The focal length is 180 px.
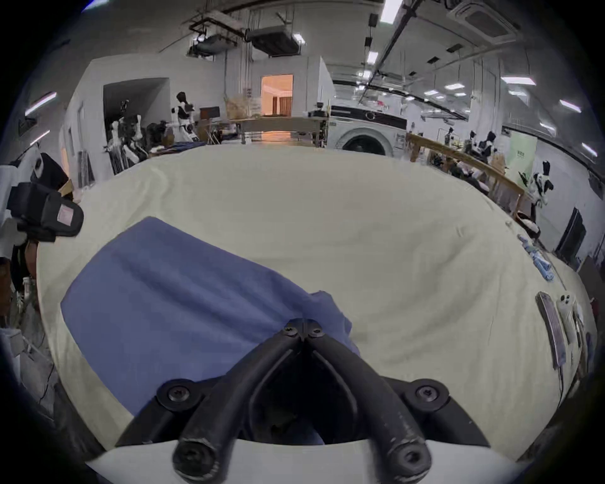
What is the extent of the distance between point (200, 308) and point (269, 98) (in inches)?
282.60

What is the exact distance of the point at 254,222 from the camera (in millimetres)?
233

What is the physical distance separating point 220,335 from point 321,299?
0.11 metres

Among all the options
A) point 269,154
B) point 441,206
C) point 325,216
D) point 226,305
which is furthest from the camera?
point 269,154

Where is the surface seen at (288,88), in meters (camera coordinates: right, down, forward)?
(-0.495, -5.319, 4.714)

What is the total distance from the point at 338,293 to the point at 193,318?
0.520 feet

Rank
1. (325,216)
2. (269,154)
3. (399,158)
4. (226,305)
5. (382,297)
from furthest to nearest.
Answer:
(399,158)
(269,154)
(325,216)
(226,305)
(382,297)

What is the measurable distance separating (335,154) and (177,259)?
26.67 inches

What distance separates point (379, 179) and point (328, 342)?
1.446 ft

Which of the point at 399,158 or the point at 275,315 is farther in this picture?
the point at 399,158

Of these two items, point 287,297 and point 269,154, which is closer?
point 287,297

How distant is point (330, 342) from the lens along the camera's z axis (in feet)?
0.36

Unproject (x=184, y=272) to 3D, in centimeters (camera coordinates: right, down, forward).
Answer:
(-14.4, 3.7, 18.6)

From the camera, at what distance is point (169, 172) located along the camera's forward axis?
44.5 centimetres

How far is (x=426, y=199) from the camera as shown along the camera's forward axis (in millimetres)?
354

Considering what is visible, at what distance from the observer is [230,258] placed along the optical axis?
197 millimetres

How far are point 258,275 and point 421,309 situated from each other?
0.546 feet

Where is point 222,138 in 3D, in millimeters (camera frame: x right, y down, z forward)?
(-1782, -2299, 3308)

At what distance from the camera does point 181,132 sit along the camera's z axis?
2619 mm

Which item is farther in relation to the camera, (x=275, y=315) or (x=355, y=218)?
(x=355, y=218)

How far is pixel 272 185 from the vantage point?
1.128ft

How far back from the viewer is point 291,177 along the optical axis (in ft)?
1.26

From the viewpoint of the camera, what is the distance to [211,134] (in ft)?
11.38
